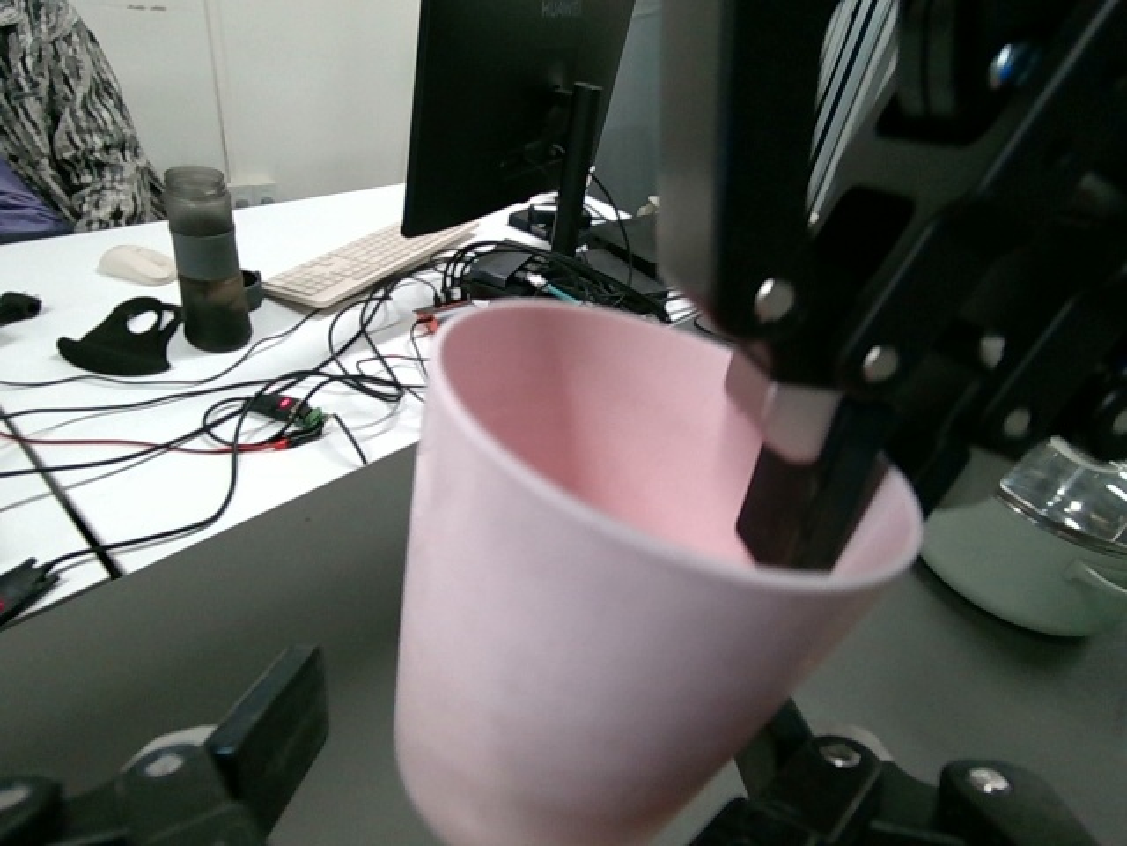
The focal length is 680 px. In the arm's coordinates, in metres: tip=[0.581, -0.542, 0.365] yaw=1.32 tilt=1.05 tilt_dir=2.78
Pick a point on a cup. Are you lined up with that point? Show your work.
Cup: at (583, 619)
Spot straight below the gripper: below the image
Gap right in the image ≈ 0.000 m
Gap up in the image ≈ -0.037 m (as if seen from straight overhead; perspective puts the point's pixel above the landing spot)
Image right, in the arm's axes = (cos(yaw), sin(yaw)) = (cos(1.32), sin(1.32)) = (0.248, 0.969)
Image up, in the arm's axes = (-sin(yaw), cos(yaw)) = (-0.969, 0.248)
Move = gap right × image right + gap up × image up = 0.000 × (0.248, 0.969) + (-0.037) × (-0.969, 0.248) = (0.036, -0.009) m
New position = tip + move = (0.581, -0.542) + (0.036, -0.009) = (0.617, -0.551) m
Length of the move = √(0.036² + (-0.009)²) = 0.037 m
Lined up (within 0.02 m)? 0.037 ≥ 0.02, so no
